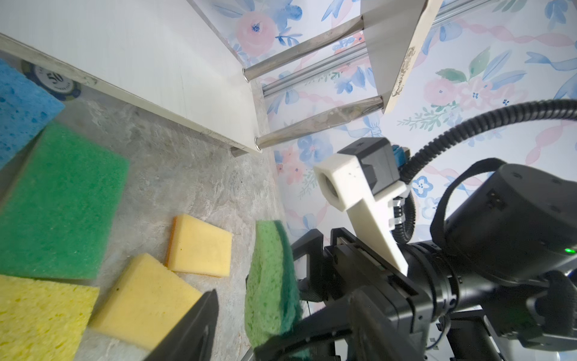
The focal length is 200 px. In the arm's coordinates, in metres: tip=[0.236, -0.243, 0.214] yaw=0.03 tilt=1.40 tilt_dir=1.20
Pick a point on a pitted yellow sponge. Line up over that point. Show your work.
Pitted yellow sponge: at (201, 243)
Where the gripper would land: (53, 326)
Offset right in the picture ≈ 0.121 m
Offset up in the picture ≈ 0.108 m
Picture right, in the arm's axes = (cos(yaw), sin(yaw)) = (cos(0.03), sin(0.03)) = (1.000, 0.030)
Picture up, in the arm's axes = (-sin(yaw), cos(yaw)) = (-0.030, 1.000)
Move = offset right × picture right + offset up × picture up = 0.121 × (1.000, 0.030) + 0.108 × (-0.030, 1.000) = (0.118, 0.112) m
Goal = tip + move = (0.236, -0.243) + (0.118, 0.112) = (0.354, -0.131) m
Length of the move = √(0.118² + 0.112²) = 0.163 m
Already lined up (within 0.02 m)? 0.163 ≥ 0.02, so no
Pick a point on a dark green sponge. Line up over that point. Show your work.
Dark green sponge: at (61, 202)
Where the gripper would land: (53, 326)
Offset right in the picture ≈ -0.041 m (measured parallel to the ground, though from here the point appears right of the landing spot)
Offset up in the picture ≈ 0.077 m
Picture right, in the arm's axes = (cos(yaw), sin(yaw)) = (cos(0.03), sin(0.03)) = (1.000, 0.030)
Picture up, in the arm's axes = (-sin(yaw), cos(yaw)) = (-0.030, 1.000)
Move = offset right × picture right + offset up × picture up = -0.041 × (1.000, 0.030) + 0.077 × (-0.030, 1.000) = (-0.043, 0.076) m
Goal = tip + move = (0.236, -0.243) + (-0.043, 0.076) = (0.193, -0.167) m
Length of the move = √((-0.043)² + 0.076²) = 0.087 m
Already lined up (within 0.02 m)? 0.087 ≥ 0.02, so no
